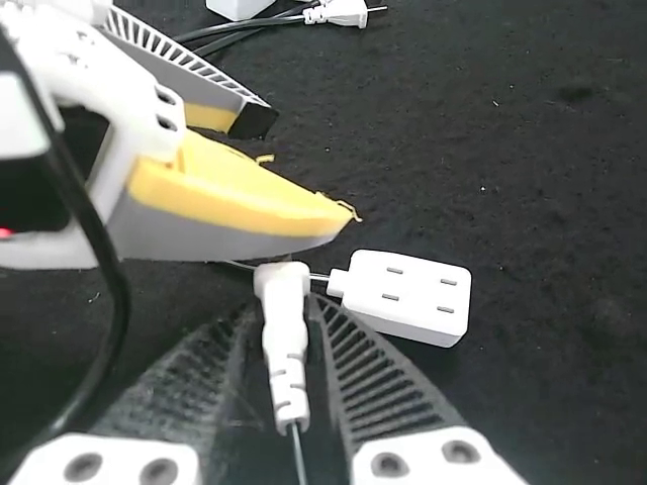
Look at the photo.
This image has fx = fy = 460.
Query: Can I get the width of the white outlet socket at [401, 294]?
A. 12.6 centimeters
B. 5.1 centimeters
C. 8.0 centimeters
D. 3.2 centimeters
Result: D. 3.2 centimeters
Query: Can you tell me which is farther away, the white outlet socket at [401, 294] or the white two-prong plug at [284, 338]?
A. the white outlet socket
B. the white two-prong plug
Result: A. the white outlet socket
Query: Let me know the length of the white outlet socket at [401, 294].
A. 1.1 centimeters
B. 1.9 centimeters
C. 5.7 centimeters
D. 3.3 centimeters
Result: C. 5.7 centimeters
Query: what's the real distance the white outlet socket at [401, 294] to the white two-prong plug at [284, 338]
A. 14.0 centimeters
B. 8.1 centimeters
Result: B. 8.1 centimeters
